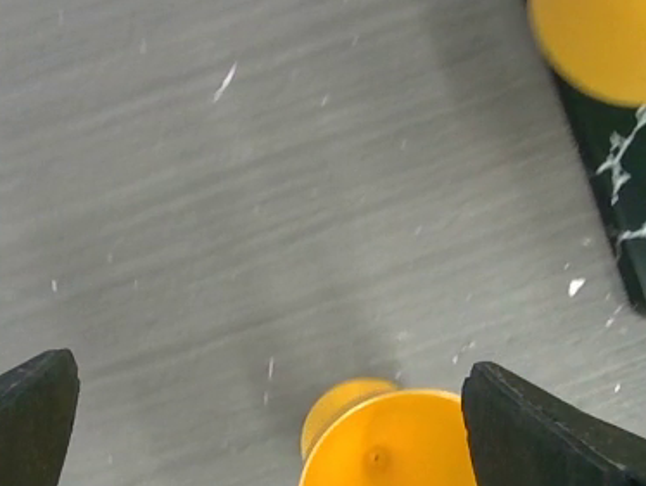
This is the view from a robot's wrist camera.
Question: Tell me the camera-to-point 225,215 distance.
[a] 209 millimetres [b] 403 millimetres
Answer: b

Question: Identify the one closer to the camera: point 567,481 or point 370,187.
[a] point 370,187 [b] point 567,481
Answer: b

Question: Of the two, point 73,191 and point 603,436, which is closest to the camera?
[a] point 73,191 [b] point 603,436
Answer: b

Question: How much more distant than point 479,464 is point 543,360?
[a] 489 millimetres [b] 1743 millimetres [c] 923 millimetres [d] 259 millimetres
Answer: d

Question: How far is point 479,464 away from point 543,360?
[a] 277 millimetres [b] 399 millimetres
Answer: a

